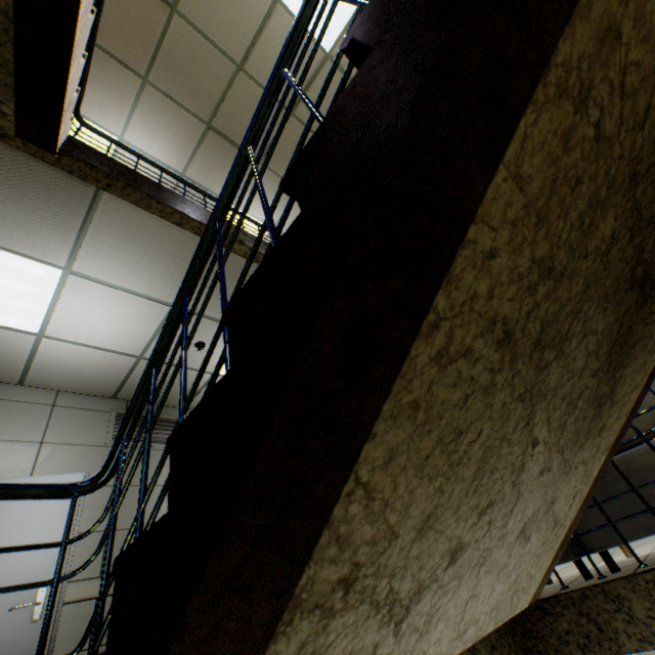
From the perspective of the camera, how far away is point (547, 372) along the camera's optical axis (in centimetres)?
108

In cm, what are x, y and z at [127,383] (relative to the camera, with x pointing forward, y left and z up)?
(446, 273, -76)

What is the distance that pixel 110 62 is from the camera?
4.66 meters

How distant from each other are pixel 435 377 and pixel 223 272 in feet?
2.62

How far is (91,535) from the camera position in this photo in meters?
3.55

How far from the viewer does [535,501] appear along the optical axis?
1477 mm

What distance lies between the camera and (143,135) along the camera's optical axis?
17.7 feet

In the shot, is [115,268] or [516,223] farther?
[115,268]

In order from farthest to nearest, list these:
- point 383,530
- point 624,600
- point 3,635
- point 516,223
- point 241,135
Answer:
point 241,135, point 3,635, point 624,600, point 383,530, point 516,223

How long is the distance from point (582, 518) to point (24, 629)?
14.4 feet

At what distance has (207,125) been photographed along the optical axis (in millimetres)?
5520

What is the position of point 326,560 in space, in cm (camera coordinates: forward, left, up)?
(70, 0, -50)

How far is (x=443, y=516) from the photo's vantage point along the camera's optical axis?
3.18 ft

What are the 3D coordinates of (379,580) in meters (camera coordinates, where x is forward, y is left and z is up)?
(0.87, -0.14, -0.67)

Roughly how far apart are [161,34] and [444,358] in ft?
20.6

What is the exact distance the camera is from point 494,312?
777mm

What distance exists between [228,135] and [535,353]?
628 centimetres

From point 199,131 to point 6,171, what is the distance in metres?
3.79

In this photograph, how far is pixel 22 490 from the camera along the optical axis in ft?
4.18

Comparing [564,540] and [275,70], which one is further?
[564,540]

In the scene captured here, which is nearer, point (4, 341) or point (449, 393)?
point (449, 393)

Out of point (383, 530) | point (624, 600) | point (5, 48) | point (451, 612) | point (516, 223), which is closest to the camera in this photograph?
point (516, 223)

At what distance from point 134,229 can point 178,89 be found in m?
3.53
